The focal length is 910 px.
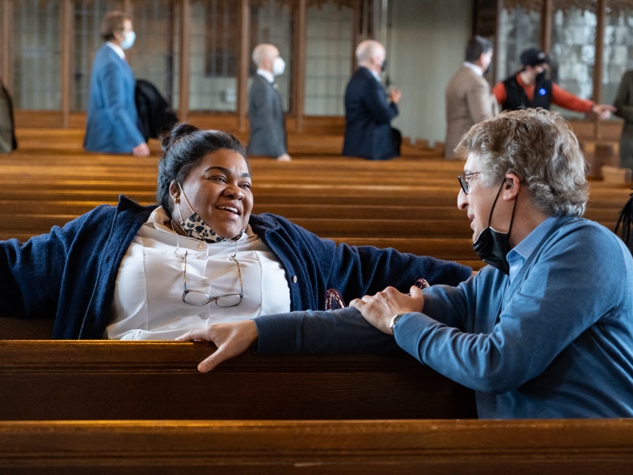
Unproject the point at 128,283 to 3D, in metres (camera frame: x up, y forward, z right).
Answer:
(-0.11, 2.19, -0.45)

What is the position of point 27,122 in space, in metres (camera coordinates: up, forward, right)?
(1.25, 9.85, -3.15)

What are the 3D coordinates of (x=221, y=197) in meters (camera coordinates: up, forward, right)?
(0.10, 2.30, -0.24)

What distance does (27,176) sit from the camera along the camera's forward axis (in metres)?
4.34

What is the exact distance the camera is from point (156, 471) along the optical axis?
1144 mm

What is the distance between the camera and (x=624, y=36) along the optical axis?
10214 millimetres

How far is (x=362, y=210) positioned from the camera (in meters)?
3.65

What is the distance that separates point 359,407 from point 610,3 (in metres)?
9.36

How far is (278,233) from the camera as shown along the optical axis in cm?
235

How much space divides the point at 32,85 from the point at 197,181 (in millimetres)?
8353

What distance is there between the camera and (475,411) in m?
1.62

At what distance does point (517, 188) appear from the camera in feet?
5.29

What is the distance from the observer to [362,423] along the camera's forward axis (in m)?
1.20

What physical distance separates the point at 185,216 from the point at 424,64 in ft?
30.5

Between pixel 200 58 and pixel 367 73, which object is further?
pixel 200 58

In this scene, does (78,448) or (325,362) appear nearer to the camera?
(78,448)

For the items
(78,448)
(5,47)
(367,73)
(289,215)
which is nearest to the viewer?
(78,448)

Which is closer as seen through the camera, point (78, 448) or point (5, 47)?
point (78, 448)

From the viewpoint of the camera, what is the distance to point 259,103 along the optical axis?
709 cm

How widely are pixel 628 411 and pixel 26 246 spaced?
4.67 feet

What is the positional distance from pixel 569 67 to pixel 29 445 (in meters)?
9.80

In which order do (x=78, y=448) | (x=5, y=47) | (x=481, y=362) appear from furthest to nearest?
(x=5, y=47), (x=481, y=362), (x=78, y=448)

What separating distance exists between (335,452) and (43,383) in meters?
0.58
